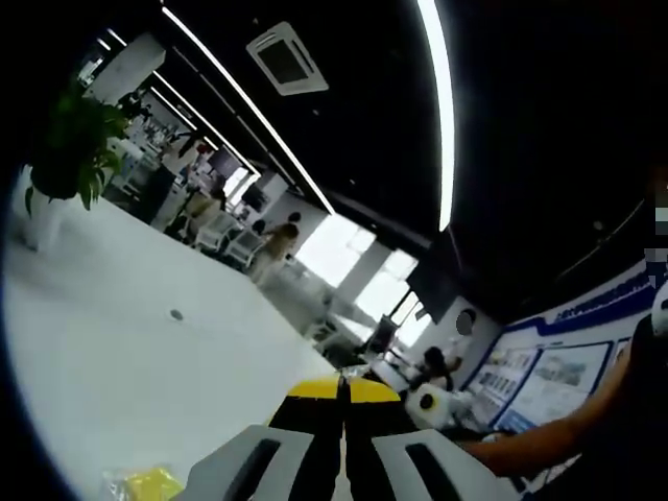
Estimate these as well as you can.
Tell me if the surface at [217, 196] is farther away than the surface at [483, 355]. Reply YES or NO.
NO
How do the surface at [216, 228] and the surface at [450, 144] compare, which is closer to the camera?
That would be the surface at [450, 144].
which is deeper the surface at [174, 233] or the surface at [353, 207]
It would be the surface at [353, 207].
Depth reading at the surface at [443, 172]?
Looks like 1.78 meters.
Please estimate how far the surface at [353, 207] lies from the surface at [217, 196].
Around 2.92 meters, point to point.
